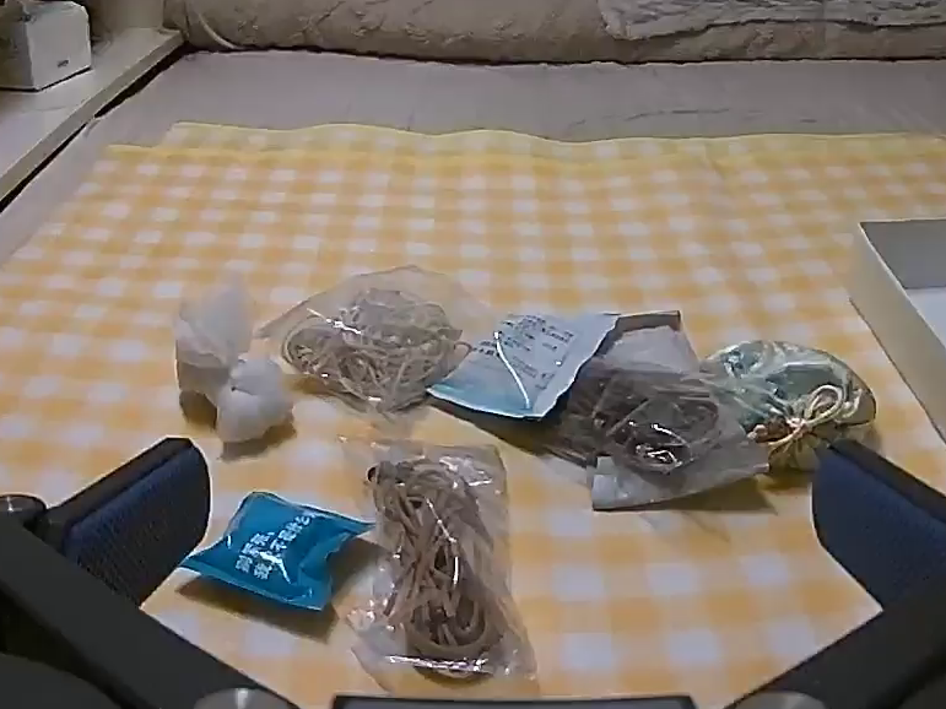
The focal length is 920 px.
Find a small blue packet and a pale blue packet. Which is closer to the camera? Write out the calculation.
Small blue packet: pixel (276, 550), depth ≈ 33.0 cm
Pale blue packet: pixel (533, 357), depth ≈ 47.0 cm
Compare the depths: 33.0 < 47.0
Answer: small blue packet
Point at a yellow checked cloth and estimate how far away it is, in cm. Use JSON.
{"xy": [389, 198], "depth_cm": 70.5}
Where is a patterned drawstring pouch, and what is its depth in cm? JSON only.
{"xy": [795, 393], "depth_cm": 41.5}
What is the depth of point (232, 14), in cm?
105.4
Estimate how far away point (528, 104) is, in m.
0.93
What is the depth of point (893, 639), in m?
0.07
